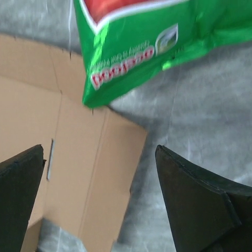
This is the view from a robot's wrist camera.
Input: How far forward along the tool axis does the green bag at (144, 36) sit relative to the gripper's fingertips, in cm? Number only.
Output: 3.4
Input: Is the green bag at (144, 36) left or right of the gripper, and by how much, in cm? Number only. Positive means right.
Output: 2.7
